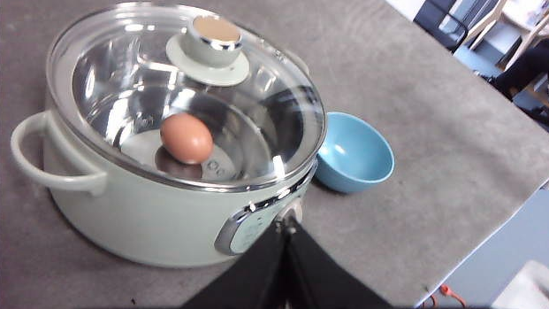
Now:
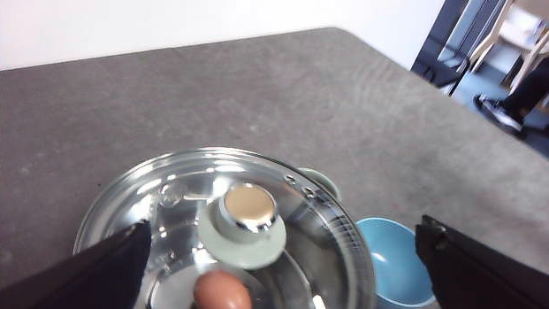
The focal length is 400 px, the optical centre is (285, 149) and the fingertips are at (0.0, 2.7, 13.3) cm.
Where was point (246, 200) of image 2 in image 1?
[213, 28]
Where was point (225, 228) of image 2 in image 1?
[192, 46]
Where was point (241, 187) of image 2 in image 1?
[211, 18]
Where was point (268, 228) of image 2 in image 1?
[231, 52]
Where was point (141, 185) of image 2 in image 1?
[122, 25]
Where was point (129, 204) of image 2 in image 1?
[109, 37]
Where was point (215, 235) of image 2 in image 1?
[184, 58]
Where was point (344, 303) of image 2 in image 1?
[297, 145]
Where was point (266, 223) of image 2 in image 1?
[230, 45]
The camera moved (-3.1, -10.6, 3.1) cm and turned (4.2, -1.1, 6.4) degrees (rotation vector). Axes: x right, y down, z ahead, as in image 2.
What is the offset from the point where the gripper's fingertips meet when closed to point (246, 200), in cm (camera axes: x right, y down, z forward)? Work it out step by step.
In image 1: (213, 28)
Lens distortion: small
Corrected for the turn = (213, 28) rotated by (-4.2, 1.1, -6.4) degrees = (211, 68)
Shift in y = 68 - 200 = -132 px
Pixels from centre = 68 - 149 = -81 px
Depth = (focal length * move down - pixels from centre * move ahead) / shift = (400 * (-10.6) - (-81) * 3.1) / (-132) = (-4240 - (-251.1)) / (-132) = -3988.9 / (-132) = 30.2 cm
Right of the camera = (x - centre x) * depth / focal length = (246 - 285) * 30.2 / 400 = -2.9 cm
Down from the camera = (y - centre y) * depth / focal length = (200 - 149) * 30.2 / 400 = 3.9 cm
From the fingertips = (right, down, depth) - fingertips = (-2.9, 3.9, 30.2) - (0.0, 2.7, 13.3) = (-2.9, 1.2, 16.9) cm
Would the fingertips close on that exact spot? no
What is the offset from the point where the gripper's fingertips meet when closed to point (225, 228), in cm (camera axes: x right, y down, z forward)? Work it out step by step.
In image 1: (192, 46)
Lens distortion: small
Corrected for the turn = (192, 46) rotated by (-4.2, 1.1, -6.4) degrees = (192, 87)
Shift in y = 87 - 228 = -141 px
Pixels from centre = 87 - 149 = -62 px
Depth = (focal length * move down - pixels from centre * move ahead) / shift = (400 * (-10.6) - (-62) * 3.1) / (-141) = (-4240 - (-192.2)) / (-141) = -4047.8 / (-141) = 28.7 cm
Right of the camera = (x - centre x) * depth / focal length = (225 - 285) * 28.7 / 400 = -4.3 cm
Down from the camera = (y - centre y) * depth / focal length = (228 - 149) * 28.7 / 400 = 5.7 cm
From the fingertips = (right, down, depth) - fingertips = (-4.3, 5.7, 28.7) - (0.0, 2.7, 13.3) = (-4.3, 3.0, 15.4) cm
Would the fingertips close on that exact spot? no
